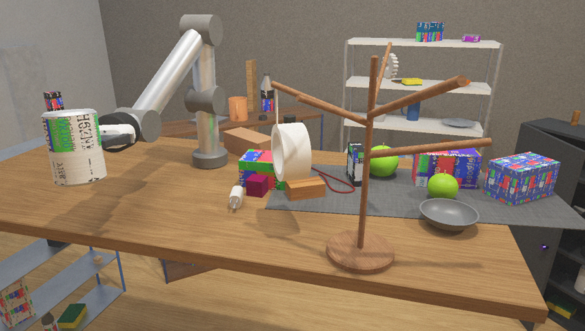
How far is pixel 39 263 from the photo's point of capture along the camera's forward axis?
4.699 ft

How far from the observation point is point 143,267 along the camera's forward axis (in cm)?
207.1

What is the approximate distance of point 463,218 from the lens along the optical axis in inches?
29.21

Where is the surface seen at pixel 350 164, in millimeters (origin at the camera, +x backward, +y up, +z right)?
(-915, 2, 136)

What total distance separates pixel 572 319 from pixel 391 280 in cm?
163.3

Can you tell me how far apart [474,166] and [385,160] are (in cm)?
19.1

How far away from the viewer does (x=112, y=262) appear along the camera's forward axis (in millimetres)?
2110

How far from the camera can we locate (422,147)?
0.57 metres

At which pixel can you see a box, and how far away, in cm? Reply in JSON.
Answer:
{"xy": [245, 141], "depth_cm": 104.2}

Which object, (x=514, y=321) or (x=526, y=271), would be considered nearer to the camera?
(x=526, y=271)

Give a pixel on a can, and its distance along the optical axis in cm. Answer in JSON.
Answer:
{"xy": [74, 147], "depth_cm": 56.8}

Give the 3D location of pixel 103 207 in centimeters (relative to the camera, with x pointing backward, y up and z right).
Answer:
(-80.4, -8.6, -39.0)

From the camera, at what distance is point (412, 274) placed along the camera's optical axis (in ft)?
1.98

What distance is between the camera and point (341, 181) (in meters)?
0.91

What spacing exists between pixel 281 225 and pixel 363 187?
205 mm

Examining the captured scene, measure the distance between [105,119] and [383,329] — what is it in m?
1.44

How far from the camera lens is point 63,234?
725 millimetres

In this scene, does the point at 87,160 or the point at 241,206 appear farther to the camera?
the point at 241,206

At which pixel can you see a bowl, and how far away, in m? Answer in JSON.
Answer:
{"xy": [448, 214], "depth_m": 0.763}

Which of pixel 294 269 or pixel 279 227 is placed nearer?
pixel 294 269
